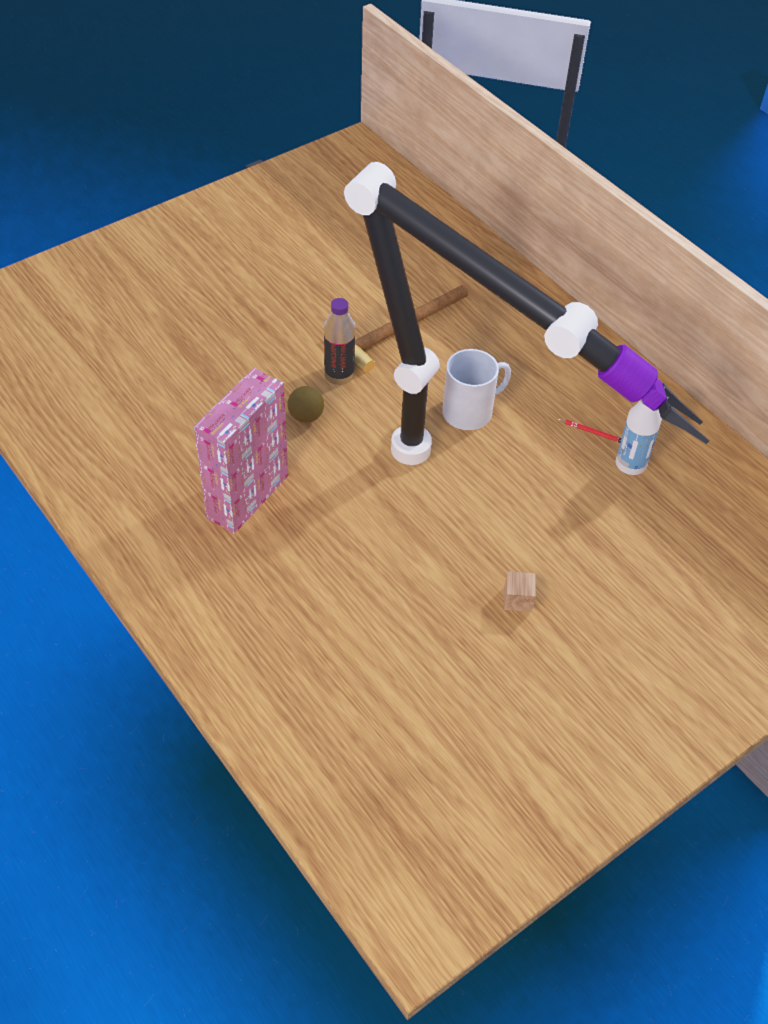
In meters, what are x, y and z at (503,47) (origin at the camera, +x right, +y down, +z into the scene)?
(0.302, -1.173, 3.052)

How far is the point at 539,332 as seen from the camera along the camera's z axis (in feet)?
7.514

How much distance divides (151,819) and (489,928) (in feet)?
3.791

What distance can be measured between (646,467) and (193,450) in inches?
30.78

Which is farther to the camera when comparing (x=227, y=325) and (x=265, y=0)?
(x=265, y=0)

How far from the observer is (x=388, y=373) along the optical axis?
2211mm

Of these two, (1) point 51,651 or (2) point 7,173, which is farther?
(2) point 7,173

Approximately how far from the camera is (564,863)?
64.84 inches

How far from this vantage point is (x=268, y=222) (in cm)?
246.5

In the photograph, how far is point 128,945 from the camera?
7.839 ft

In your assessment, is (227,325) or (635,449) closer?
(635,449)

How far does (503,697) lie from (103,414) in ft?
2.856

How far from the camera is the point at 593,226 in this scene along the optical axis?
7.274 ft

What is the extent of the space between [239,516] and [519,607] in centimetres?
47.3

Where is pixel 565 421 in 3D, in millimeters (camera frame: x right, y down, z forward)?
(322, -160, 2142)

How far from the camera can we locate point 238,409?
6.025ft

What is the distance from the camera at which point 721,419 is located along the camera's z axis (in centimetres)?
217.5
